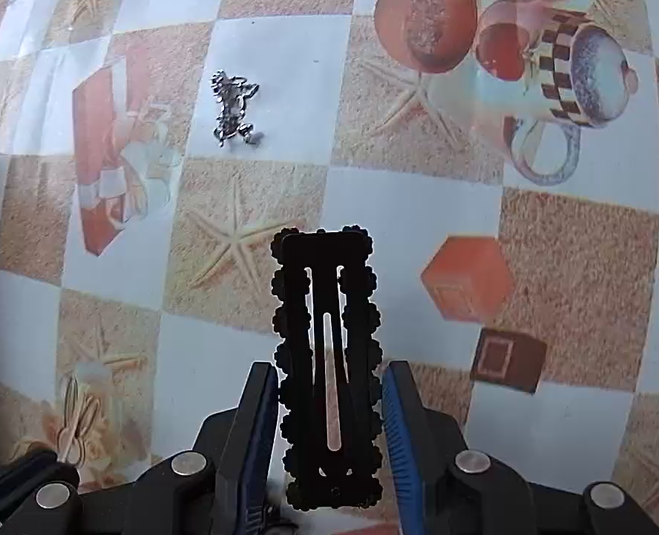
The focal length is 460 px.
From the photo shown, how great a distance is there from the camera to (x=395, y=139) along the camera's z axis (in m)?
0.16

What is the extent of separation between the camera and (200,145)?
18.2cm

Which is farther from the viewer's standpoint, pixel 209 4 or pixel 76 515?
pixel 209 4

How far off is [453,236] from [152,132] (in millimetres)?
137

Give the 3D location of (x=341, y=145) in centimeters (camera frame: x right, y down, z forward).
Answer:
(0.4, -4.6, 16.8)

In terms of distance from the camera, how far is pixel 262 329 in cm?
17.3

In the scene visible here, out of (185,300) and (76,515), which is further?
(185,300)

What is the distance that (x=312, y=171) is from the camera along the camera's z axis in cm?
17.0

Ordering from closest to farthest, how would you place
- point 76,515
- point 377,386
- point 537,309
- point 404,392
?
point 76,515 → point 404,392 → point 377,386 → point 537,309

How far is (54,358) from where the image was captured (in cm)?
20.0

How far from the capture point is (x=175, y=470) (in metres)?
0.07

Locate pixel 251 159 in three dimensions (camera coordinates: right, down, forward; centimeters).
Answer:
(-3.1, -4.3, 17.7)

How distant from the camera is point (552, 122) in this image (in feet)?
0.49

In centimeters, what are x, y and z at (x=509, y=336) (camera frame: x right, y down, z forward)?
(6.4, 2.4, 15.2)

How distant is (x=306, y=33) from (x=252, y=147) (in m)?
0.05

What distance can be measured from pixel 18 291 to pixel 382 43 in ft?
0.72

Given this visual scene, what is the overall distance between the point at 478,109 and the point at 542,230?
5.0 cm

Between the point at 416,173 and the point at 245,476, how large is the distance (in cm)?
12.0

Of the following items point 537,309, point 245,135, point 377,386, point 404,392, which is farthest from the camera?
point 245,135

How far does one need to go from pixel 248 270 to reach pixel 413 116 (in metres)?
0.09

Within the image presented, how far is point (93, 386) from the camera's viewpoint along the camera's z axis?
193 millimetres

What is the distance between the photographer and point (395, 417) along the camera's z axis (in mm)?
99
